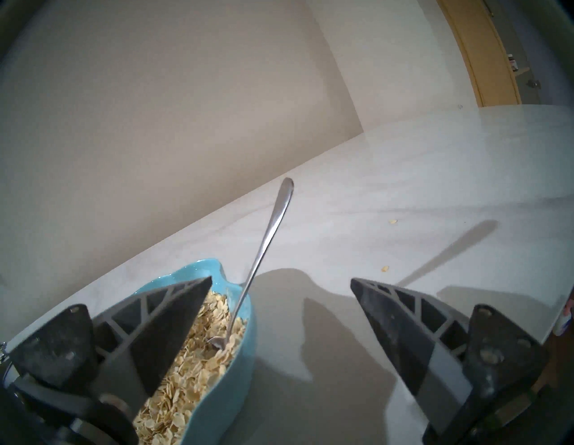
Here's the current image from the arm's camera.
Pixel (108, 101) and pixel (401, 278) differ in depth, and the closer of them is pixel (401, 278).
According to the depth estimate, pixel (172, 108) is 0.84 m from the camera.
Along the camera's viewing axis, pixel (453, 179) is 0.24 m out.
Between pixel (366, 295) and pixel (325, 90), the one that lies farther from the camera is pixel (325, 90).
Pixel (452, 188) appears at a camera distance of 0.23 m.
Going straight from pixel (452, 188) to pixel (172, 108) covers 0.99 m.
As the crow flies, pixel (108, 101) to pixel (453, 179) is 1.14 m.
